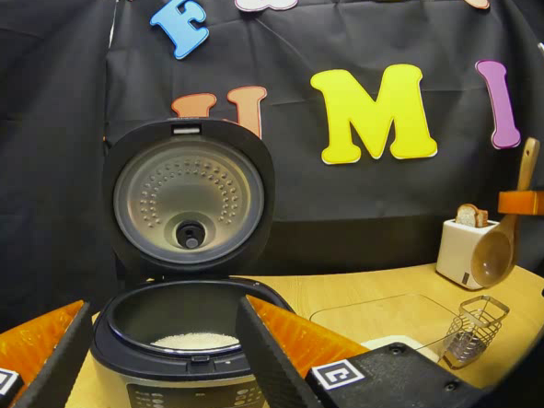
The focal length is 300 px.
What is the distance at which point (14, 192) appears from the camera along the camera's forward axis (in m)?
0.61

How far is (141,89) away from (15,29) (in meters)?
0.53

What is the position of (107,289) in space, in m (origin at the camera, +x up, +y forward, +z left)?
(-0.372, 0.898, 0.567)

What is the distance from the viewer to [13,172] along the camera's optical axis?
1.972 feet

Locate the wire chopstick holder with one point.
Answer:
(476, 325)

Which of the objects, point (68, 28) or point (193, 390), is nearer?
point (193, 390)

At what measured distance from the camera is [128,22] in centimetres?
87.8

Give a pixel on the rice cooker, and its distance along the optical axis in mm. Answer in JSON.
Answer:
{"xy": [183, 364], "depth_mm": 203}

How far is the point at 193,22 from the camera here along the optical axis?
0.83 meters

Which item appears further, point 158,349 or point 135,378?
point 158,349

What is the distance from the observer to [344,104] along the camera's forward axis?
2.429 feet

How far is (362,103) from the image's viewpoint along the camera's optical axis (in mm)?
726

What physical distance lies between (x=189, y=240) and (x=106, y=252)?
0.72 m

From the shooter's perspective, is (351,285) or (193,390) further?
(351,285)

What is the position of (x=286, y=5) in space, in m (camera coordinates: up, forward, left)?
(0.705, 0.750, -0.116)

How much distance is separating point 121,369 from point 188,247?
0.22 meters

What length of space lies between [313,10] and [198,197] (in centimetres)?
79.5

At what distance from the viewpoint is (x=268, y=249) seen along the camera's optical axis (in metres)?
0.82

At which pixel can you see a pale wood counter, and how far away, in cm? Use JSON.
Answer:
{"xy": [382, 290], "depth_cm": 64.9}

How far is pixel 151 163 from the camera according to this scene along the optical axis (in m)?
0.31
